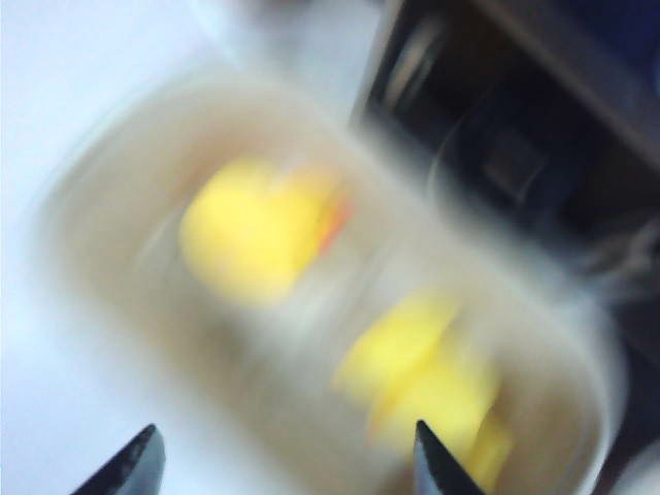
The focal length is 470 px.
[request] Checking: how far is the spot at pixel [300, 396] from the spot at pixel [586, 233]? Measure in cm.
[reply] 11.9 centimetres
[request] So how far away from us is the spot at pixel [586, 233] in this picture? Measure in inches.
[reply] 5.9 inches
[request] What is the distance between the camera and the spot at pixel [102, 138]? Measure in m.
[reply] 0.198 metres
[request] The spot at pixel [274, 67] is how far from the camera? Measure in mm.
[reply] 211 millimetres
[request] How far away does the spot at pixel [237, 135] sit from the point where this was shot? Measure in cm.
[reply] 20.3 centimetres
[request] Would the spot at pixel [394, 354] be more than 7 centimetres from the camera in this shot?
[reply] Yes
